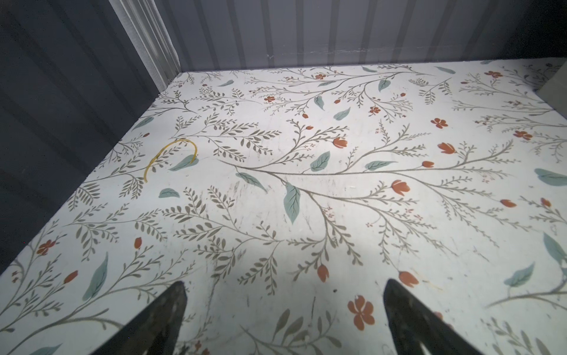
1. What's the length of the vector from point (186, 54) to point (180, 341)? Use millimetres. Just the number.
437
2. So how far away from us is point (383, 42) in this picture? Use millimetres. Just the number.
342
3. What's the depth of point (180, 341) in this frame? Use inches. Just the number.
4.9
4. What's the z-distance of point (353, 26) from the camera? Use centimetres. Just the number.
33.0
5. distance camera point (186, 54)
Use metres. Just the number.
0.392
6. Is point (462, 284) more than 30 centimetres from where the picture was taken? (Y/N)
N
